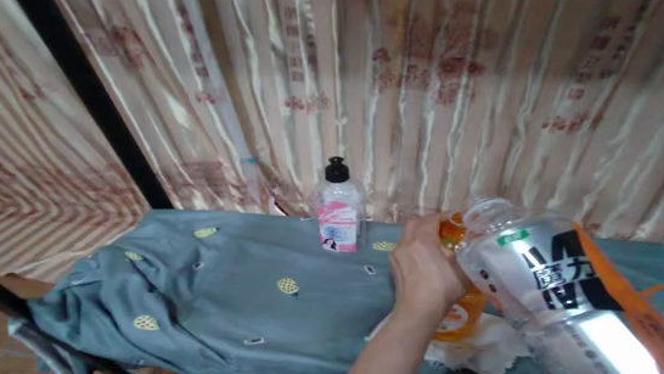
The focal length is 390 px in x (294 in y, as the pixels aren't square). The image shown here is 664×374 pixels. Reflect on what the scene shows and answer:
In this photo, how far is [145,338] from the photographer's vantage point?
0.453 meters

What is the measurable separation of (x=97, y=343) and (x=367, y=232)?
1.373 feet

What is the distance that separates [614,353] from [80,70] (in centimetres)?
69.9

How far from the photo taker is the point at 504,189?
918mm

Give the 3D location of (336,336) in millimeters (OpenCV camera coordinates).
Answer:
(6, 246, 443)

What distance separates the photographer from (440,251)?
323 millimetres

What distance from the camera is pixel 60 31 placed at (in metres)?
0.562

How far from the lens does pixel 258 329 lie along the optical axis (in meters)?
0.459

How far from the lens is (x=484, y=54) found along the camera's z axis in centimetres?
80.4

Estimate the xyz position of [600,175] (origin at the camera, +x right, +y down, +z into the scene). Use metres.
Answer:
(0.616, -0.029, 0.898)

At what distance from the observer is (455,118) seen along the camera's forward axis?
89.3cm

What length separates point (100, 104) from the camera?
62.0 centimetres

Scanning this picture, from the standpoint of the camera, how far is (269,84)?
0.960 metres

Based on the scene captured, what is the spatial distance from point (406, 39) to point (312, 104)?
0.262 m

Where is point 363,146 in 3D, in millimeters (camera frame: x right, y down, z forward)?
(80, -120, 1003)
